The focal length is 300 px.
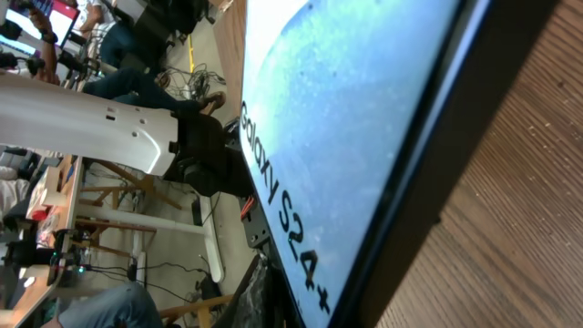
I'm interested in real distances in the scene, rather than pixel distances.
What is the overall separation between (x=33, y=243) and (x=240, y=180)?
1504 mm

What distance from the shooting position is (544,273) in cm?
22.3

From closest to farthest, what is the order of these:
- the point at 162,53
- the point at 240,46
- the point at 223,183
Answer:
1. the point at 223,183
2. the point at 240,46
3. the point at 162,53

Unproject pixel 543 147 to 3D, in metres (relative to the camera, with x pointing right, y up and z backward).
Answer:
(0.215, 0.013, -0.247)

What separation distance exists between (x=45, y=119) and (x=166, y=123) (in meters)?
0.108

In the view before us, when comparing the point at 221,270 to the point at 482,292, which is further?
the point at 221,270

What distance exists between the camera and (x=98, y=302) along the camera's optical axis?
1.169 metres

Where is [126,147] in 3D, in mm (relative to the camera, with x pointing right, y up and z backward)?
(-174, 16, -315)

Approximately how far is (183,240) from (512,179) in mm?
2345

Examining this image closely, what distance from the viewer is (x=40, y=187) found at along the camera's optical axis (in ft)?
5.954

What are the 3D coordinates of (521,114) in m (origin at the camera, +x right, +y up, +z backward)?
(0.211, 0.044, -0.265)

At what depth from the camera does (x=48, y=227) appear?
1.554m

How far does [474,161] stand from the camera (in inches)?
11.00

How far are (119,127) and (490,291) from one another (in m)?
0.375

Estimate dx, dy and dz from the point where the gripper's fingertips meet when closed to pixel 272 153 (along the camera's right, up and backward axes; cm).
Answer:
(-0.3, 3.7, 2.8)

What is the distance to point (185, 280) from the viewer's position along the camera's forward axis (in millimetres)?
2125

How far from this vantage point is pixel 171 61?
408.7 centimetres

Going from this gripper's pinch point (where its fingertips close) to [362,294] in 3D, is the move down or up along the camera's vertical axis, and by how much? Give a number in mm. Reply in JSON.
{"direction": "up", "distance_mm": 16}

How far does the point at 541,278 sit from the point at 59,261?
1652mm

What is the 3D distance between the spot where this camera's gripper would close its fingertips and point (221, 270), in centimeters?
200.5

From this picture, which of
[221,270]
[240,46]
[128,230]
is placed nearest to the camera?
[240,46]

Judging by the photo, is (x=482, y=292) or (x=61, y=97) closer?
(x=482, y=292)

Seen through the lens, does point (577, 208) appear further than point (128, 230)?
No

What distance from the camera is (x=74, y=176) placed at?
1591mm

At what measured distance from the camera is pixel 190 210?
2.381 meters

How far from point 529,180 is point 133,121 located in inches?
14.90

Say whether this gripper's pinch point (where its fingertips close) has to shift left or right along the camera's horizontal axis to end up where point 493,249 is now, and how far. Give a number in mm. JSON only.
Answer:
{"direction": "right", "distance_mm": 174}
